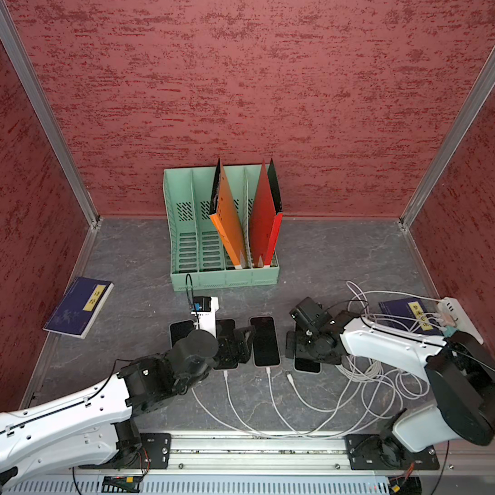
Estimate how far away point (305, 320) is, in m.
0.737
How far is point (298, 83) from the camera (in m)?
0.879
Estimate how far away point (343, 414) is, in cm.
81.0
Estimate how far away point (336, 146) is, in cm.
103.5
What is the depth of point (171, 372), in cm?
55.4
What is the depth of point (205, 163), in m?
1.076
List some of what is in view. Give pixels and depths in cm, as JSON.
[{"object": "orange folder", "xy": [225, 218], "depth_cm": 85.8}, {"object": "green plastic file organizer", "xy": [200, 259], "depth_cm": 111.2}]
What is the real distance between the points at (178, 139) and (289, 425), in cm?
85.4
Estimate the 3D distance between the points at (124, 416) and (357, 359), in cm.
62.8
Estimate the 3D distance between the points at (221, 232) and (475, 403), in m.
0.608
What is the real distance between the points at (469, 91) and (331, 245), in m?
0.581
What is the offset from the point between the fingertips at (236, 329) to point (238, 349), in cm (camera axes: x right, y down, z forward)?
0.4, 1.7, -9.6
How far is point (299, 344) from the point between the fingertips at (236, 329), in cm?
17.8
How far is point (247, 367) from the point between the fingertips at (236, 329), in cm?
19.0
